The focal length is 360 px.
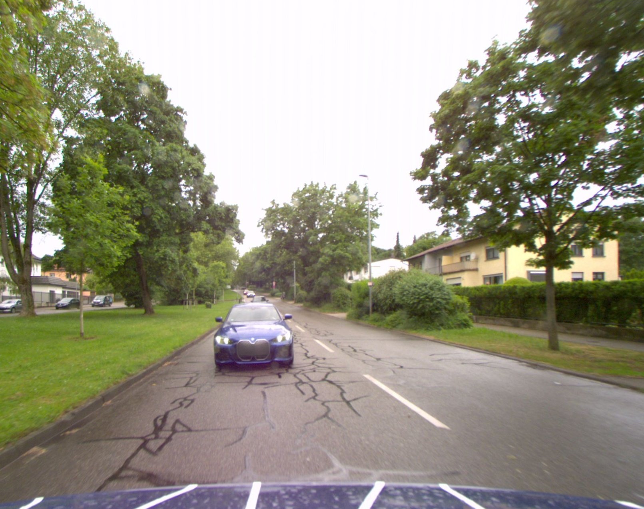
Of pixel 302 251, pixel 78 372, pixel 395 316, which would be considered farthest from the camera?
pixel 302 251

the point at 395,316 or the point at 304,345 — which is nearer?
the point at 304,345

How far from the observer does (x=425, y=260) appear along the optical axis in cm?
4952

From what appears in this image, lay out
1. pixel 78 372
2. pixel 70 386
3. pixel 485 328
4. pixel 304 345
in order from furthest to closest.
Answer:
pixel 485 328, pixel 304 345, pixel 78 372, pixel 70 386

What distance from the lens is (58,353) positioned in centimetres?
844

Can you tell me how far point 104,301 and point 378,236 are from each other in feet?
141

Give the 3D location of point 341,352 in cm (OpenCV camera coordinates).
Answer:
(52, 289, 1076)

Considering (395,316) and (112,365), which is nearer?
(112,365)

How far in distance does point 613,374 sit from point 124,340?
1288 cm

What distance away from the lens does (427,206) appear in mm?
13431

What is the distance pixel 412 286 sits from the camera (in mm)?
16886

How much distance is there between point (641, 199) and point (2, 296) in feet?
171

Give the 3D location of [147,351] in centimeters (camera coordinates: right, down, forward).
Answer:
(-506, 276, 960)

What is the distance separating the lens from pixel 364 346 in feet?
39.8

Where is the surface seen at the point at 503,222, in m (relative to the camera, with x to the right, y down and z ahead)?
(4.29, -0.72, 10.00)

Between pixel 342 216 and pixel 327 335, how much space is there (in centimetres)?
2151

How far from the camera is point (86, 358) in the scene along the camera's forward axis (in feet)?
26.2

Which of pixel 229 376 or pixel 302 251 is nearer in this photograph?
pixel 229 376

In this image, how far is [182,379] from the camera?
285 inches

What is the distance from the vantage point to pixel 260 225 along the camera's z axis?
4343 centimetres

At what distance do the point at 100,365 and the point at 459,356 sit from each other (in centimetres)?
946

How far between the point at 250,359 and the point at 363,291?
15.7 meters

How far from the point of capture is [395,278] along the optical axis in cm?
1994
